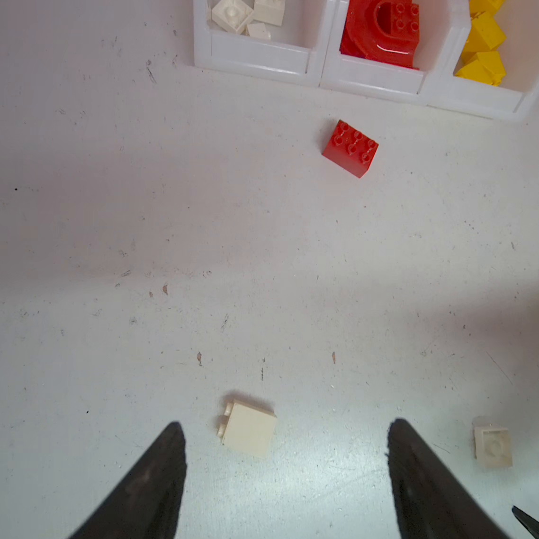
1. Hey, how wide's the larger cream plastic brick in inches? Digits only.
1.8
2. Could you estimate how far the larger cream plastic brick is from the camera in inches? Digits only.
10.2
